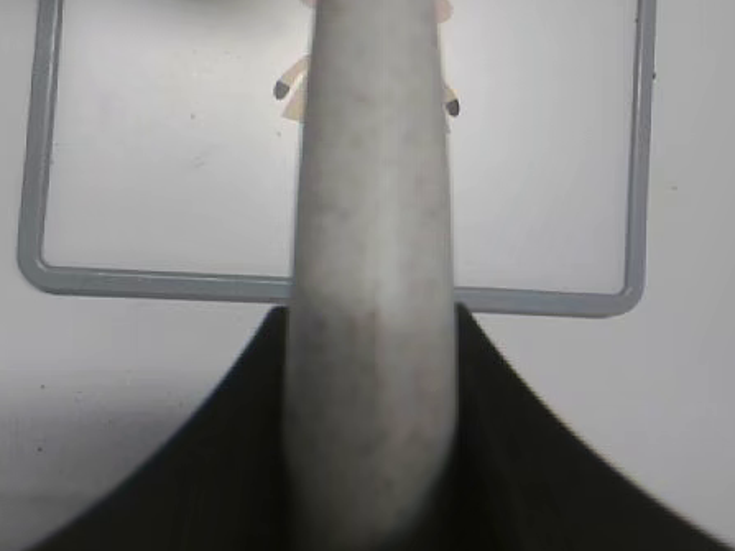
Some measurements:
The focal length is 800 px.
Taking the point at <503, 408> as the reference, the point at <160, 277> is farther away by 0.18 m.
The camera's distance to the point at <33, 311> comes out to 0.27 m.
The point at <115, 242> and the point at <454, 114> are 0.13 m apart.
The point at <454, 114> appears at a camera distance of 0.29 m.
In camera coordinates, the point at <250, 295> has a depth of 0.28 m.
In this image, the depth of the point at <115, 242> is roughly 0.27 m.
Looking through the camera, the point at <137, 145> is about 0.27 m away.
